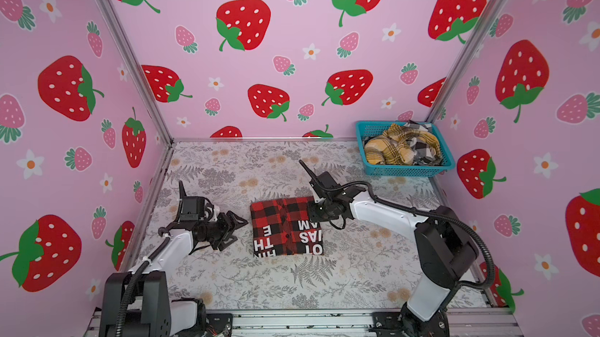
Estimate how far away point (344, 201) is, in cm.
65.3
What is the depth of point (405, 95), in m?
1.102
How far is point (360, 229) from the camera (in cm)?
94.9
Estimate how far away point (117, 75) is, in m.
0.908
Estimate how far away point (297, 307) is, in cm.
79.4
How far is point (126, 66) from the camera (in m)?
0.940
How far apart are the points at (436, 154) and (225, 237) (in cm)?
87.9
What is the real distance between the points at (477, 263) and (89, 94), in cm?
136.6
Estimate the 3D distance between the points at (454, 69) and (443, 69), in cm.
3.8
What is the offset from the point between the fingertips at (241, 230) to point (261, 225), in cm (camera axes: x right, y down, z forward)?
6.1, -0.5, 4.8
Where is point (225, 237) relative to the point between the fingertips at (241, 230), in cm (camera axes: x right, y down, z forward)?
-3.6, -0.1, -9.0
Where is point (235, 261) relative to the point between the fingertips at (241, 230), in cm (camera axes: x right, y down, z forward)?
-2.1, 10.5, 0.5
